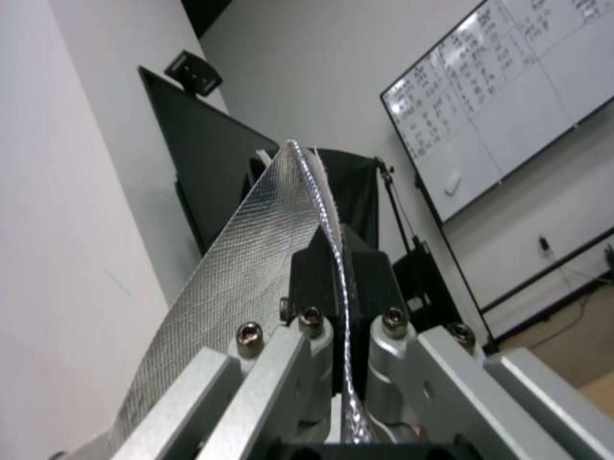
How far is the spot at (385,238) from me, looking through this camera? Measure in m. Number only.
2.62

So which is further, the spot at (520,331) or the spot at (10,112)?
spot at (520,331)

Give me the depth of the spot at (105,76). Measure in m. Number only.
1.06

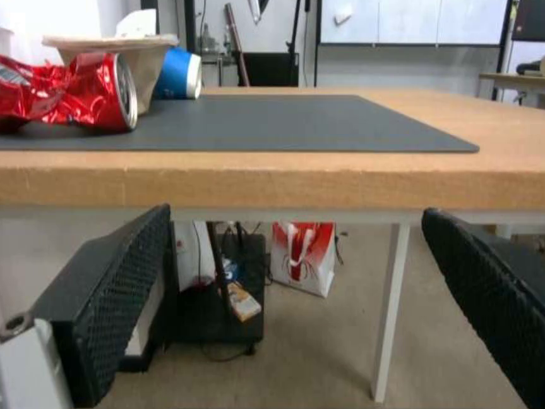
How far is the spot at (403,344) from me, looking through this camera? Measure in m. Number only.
1.19

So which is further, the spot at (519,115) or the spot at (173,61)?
spot at (173,61)

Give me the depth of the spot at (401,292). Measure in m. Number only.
1.47

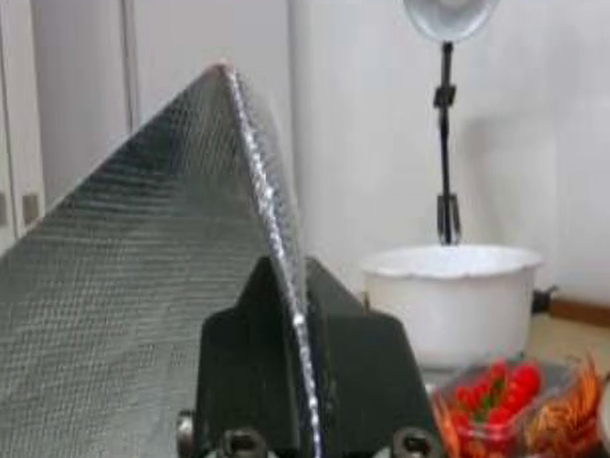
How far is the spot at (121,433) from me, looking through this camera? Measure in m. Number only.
0.17

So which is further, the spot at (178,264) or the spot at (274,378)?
spot at (178,264)

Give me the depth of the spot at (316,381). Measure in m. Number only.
0.11

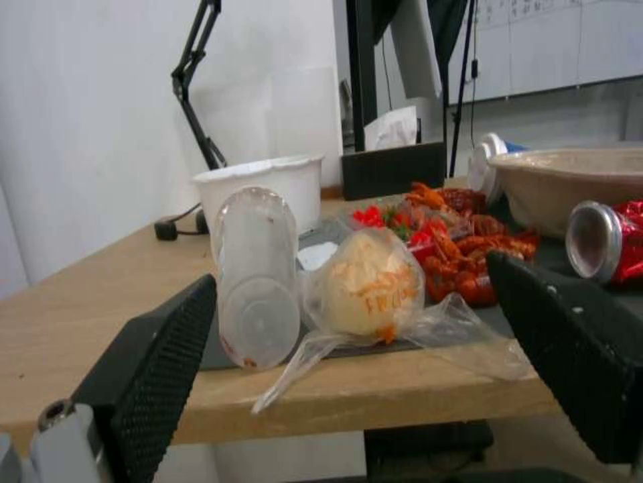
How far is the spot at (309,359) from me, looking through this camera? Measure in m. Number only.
0.23

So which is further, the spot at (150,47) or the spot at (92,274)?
spot at (150,47)

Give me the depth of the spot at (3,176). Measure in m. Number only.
0.88

